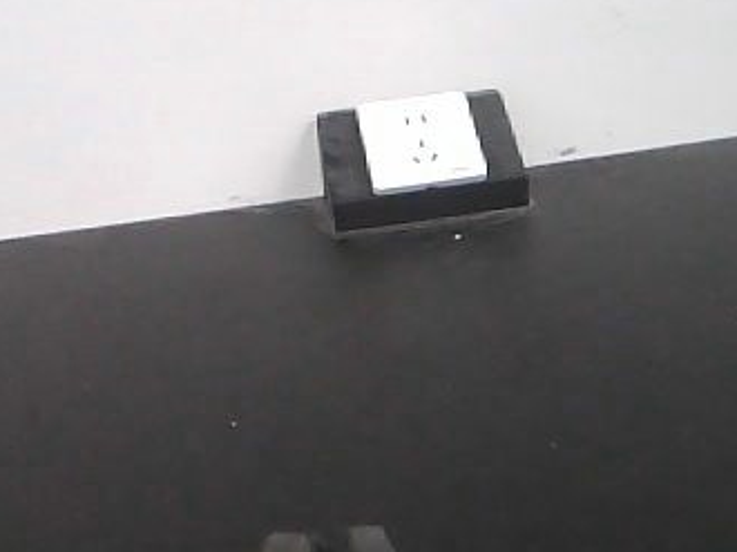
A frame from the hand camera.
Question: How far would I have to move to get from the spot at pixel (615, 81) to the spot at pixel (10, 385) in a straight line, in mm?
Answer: 529

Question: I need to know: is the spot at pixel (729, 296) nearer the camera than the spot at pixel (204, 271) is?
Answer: yes

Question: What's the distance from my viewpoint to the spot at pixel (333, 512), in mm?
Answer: 495

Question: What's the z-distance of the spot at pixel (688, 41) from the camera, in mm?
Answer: 893

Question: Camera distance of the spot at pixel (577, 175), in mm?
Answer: 881

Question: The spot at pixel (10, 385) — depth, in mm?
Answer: 642

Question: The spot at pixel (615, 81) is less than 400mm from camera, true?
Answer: no

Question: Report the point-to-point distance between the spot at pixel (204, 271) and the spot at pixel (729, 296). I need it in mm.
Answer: 348

